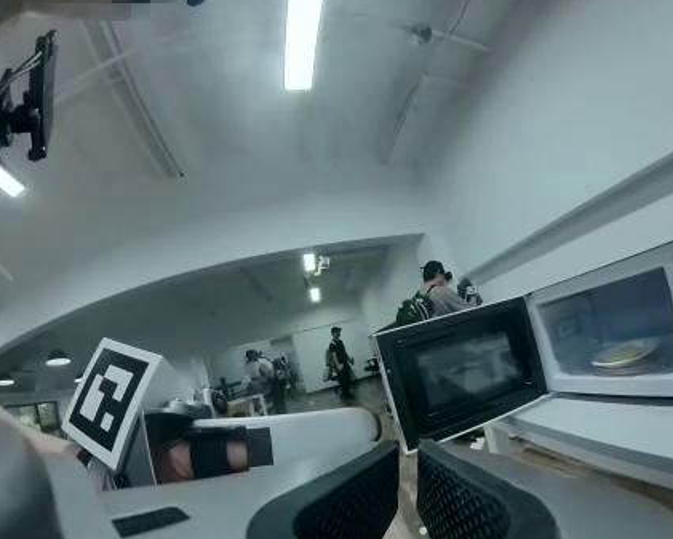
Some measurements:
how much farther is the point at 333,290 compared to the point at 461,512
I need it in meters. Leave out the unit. 4.82
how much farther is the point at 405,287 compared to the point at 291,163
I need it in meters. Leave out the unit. 1.10
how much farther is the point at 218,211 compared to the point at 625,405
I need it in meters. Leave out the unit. 2.43
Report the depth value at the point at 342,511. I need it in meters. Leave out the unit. 0.06
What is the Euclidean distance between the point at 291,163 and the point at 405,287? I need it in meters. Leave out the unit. 2.50
